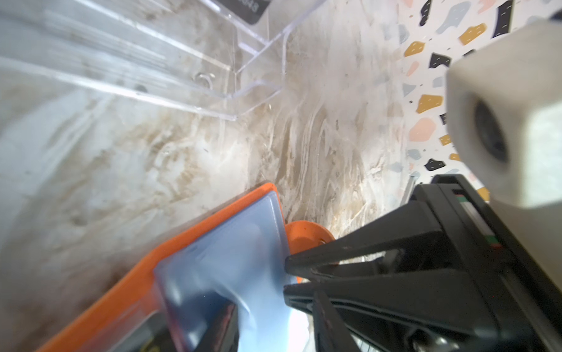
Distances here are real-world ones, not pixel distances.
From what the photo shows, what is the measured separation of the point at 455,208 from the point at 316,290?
0.254 ft

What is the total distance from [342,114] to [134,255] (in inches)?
7.92

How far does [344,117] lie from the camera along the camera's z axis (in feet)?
0.717

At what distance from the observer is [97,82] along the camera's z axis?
2.57 inches

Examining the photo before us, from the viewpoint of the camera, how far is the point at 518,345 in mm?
73

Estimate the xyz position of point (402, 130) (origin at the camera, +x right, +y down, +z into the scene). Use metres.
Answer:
(0.271, -0.093, 0.479)

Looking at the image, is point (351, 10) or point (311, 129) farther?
point (351, 10)

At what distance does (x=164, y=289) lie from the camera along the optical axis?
0.070 meters

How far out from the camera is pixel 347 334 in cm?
6.7

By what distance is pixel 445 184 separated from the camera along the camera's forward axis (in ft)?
0.379

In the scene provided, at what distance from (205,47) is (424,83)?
59.3 centimetres

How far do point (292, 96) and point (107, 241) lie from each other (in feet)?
0.410

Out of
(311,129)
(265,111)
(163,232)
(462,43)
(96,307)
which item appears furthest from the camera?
(462,43)

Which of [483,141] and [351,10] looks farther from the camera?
[351,10]

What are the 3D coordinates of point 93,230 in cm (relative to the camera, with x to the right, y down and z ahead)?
(-5.8, 1.6, 6.2)

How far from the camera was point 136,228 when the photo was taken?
0.071m

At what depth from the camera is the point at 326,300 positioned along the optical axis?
0.279 feet

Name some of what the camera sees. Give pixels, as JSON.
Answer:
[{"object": "clear acrylic tiered stand", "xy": [142, 55]}]
